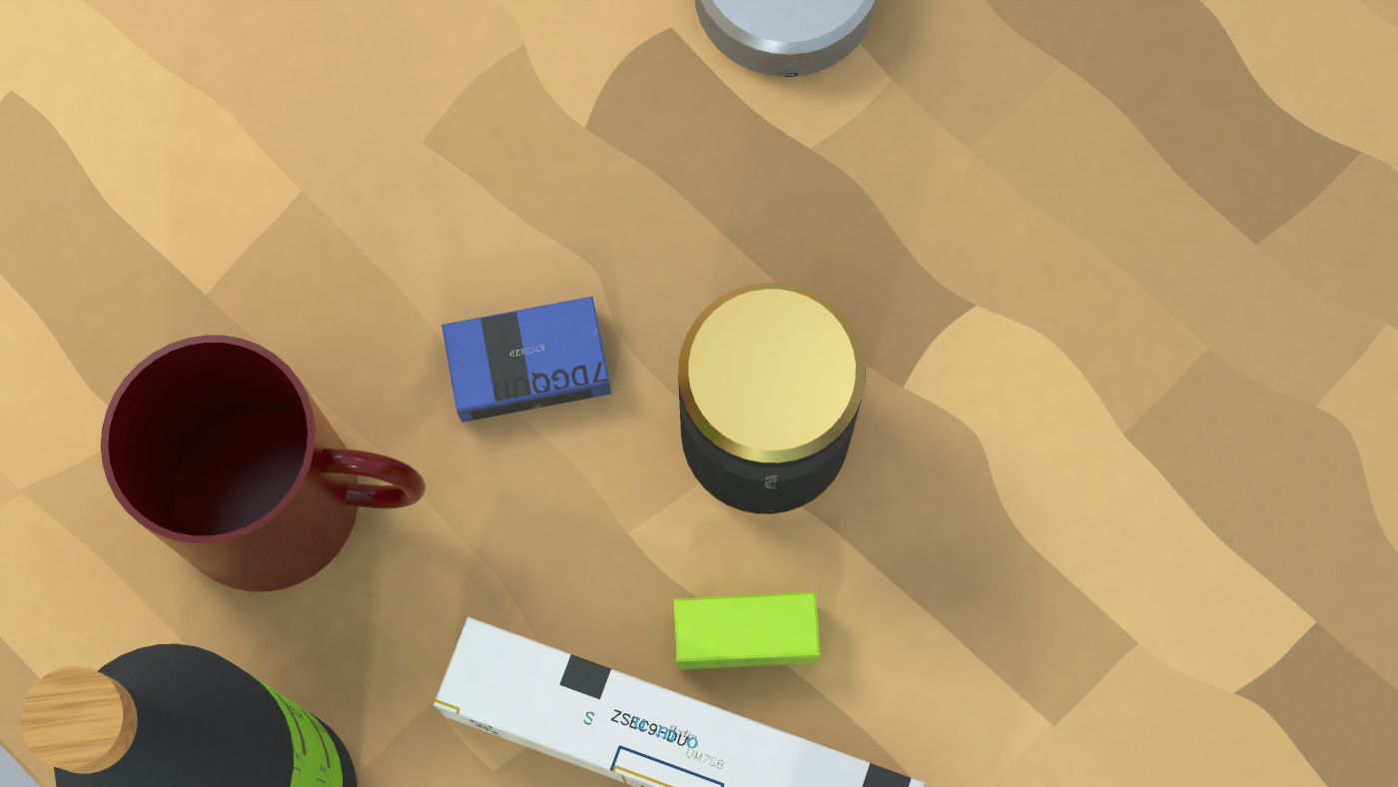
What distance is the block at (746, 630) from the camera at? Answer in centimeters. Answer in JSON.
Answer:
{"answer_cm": 93.4}
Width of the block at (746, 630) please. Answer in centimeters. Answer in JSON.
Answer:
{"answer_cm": 2.9}
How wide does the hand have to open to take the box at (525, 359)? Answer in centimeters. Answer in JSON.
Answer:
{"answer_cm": 4.3}
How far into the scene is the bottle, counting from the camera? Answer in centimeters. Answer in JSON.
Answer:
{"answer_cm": 71.8}
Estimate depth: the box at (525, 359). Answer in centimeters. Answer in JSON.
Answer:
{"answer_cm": 97.0}
